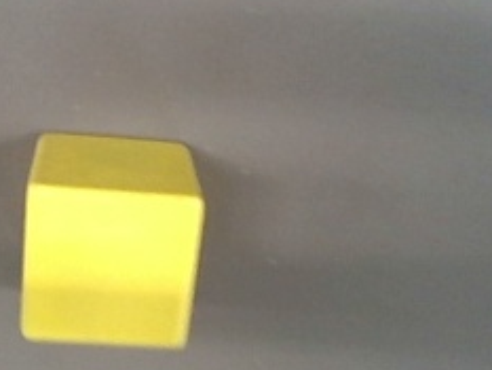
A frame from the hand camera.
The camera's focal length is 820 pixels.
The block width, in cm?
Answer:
5.0
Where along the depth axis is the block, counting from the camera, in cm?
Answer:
22.9
